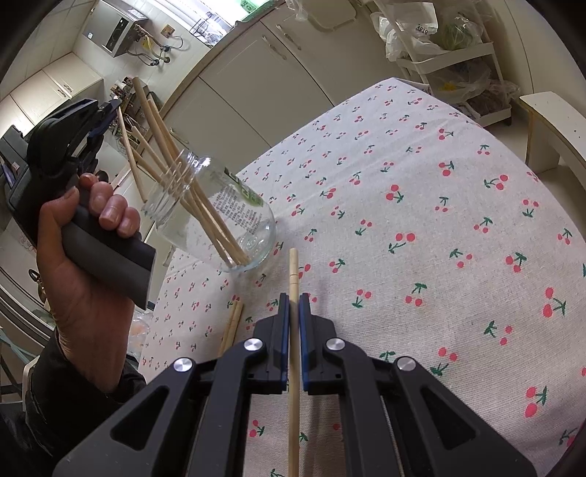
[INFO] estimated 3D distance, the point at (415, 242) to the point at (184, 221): 6.6 in
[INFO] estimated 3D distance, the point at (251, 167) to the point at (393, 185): 11.9 in
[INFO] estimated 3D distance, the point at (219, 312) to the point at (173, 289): 6.5 in
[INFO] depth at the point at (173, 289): 12.8 in
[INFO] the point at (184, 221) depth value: 6.5 in
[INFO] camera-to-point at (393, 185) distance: 6.2 in
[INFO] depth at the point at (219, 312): 8.4 in
